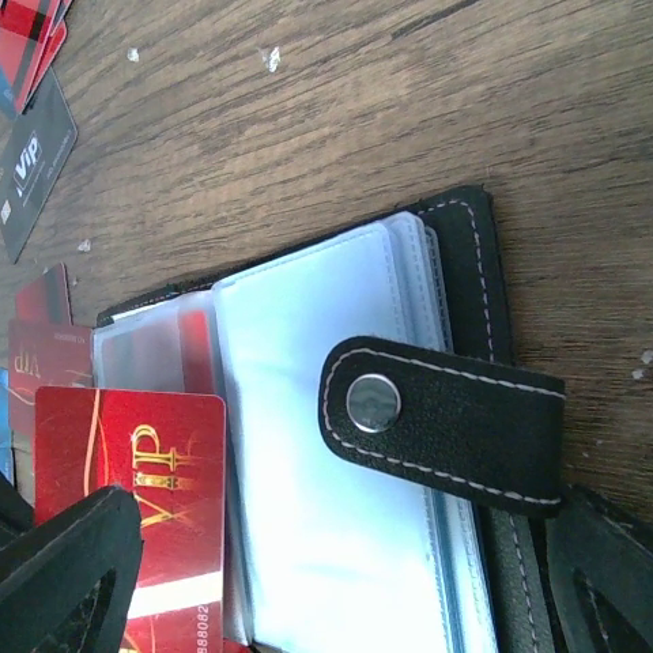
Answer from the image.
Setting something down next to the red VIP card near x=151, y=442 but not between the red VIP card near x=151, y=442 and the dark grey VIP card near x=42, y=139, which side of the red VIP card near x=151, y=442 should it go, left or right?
Right
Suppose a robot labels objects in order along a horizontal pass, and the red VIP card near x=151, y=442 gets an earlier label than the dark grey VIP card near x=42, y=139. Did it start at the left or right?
Right
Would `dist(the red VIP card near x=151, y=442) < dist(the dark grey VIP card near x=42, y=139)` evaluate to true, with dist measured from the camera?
Yes
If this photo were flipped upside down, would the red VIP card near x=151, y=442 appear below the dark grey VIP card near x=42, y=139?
No
